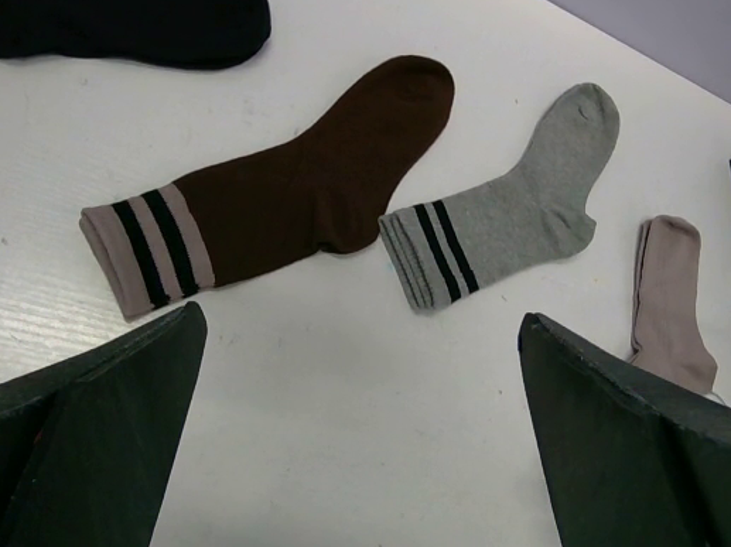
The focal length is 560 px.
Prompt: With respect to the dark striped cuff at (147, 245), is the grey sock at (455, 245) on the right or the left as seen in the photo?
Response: right

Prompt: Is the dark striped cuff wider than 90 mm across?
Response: no

